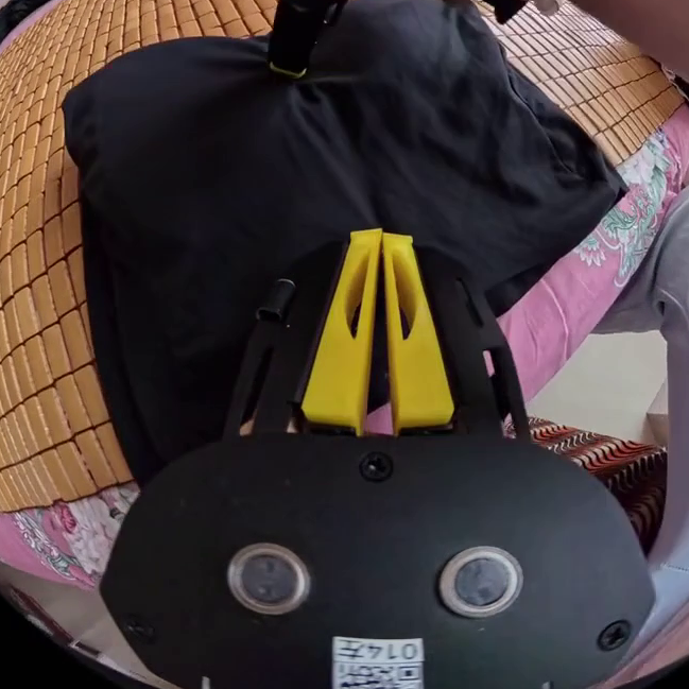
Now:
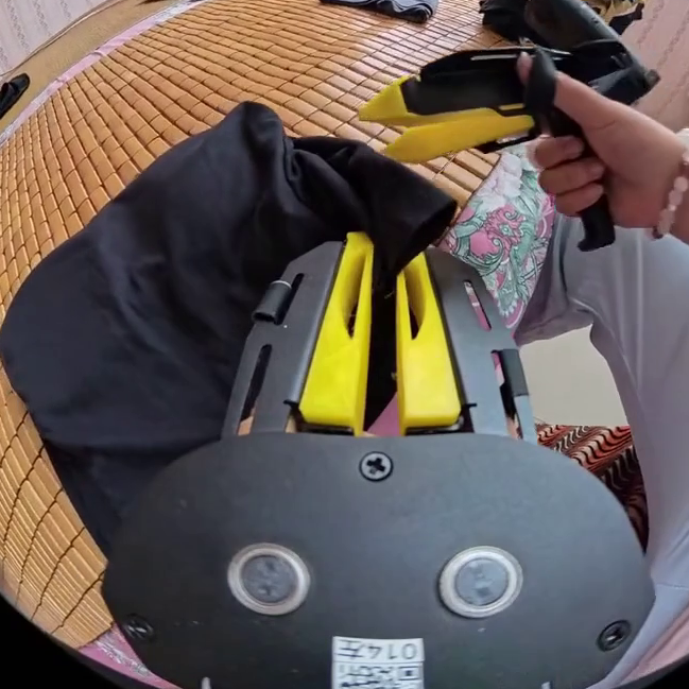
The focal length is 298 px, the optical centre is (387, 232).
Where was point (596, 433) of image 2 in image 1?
[606, 440]
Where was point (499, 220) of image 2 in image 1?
[636, 192]
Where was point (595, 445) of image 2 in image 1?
[602, 451]
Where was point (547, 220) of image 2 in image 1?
[661, 212]
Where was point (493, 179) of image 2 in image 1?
[636, 158]
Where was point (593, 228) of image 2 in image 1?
moved
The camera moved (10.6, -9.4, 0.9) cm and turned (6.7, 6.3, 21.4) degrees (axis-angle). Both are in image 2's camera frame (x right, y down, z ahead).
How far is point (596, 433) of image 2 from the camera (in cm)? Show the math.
In image 1: (606, 440)
Lens distortion: too large to triangulate
Depth ≈ 35.4 cm
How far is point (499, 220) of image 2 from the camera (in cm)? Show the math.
In image 1: (636, 192)
Lens distortion: too large to triangulate
Depth ≈ 29.6 cm
